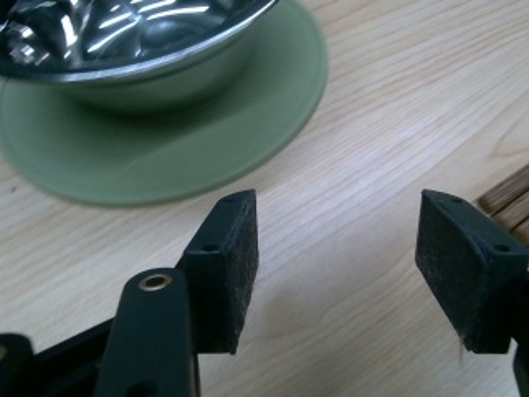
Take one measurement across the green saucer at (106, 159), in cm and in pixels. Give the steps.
Physical size ≈ 14.2 cm
Opposite edges: (13, 164), (327, 71)
Apparent size = √((327 − 13)² + (164 − 71)²) = 327 px
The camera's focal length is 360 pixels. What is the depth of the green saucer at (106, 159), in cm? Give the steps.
Distance from the camera = focal length × physical size ÷ apparent size = 360 × 14.2 ÷ 327 = 15.6 cm
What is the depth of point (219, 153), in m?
0.147
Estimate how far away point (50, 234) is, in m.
0.136
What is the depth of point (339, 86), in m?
0.169
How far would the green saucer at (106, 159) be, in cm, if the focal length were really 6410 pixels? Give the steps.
Distance from the camera = focal length × physical size ÷ apparent size = 6410 × 14.2 ÷ 327 = 278.4 cm
